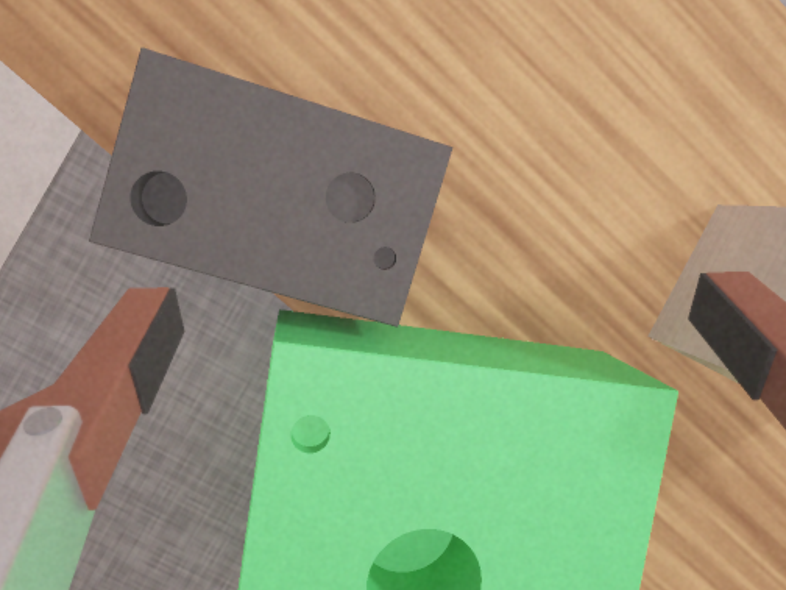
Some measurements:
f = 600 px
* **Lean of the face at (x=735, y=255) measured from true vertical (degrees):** 0
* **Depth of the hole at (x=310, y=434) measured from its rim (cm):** 0.5
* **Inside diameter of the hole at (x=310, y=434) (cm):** 1.1
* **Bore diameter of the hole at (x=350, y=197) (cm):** 1.5
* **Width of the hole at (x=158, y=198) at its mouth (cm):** 1.6
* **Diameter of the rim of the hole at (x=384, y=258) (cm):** 0.7
